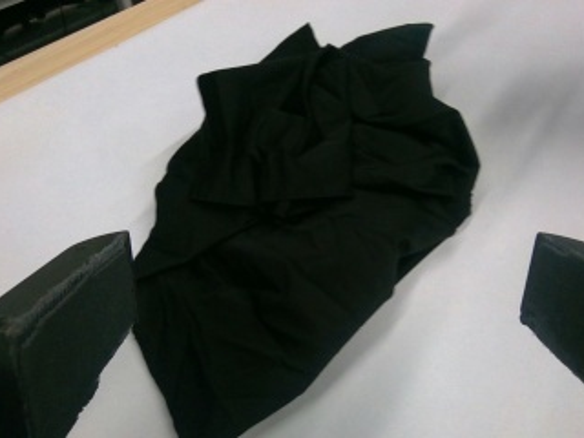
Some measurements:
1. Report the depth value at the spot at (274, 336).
0.196 metres.
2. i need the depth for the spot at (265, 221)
0.229 metres.
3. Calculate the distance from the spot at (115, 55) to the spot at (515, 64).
0.379 metres.
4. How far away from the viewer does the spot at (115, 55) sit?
0.378 metres.
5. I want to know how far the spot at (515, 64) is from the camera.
0.368 metres.
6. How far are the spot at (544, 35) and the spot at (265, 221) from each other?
0.373 metres.
